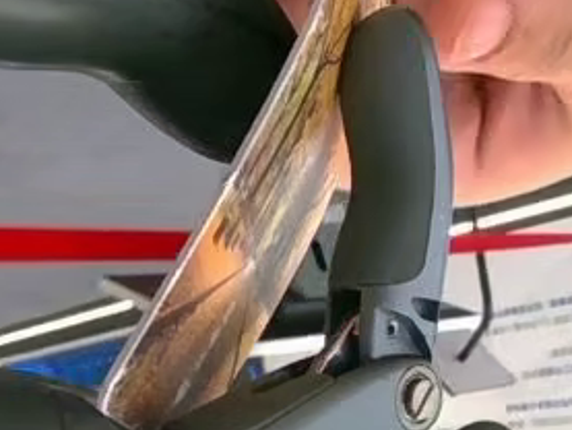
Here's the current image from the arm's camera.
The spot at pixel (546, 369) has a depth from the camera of 474.6 centimetres.
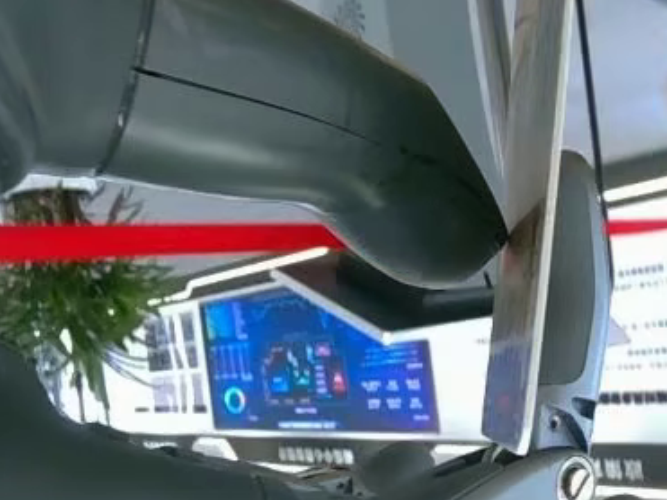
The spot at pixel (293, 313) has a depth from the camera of 665.6 centimetres.
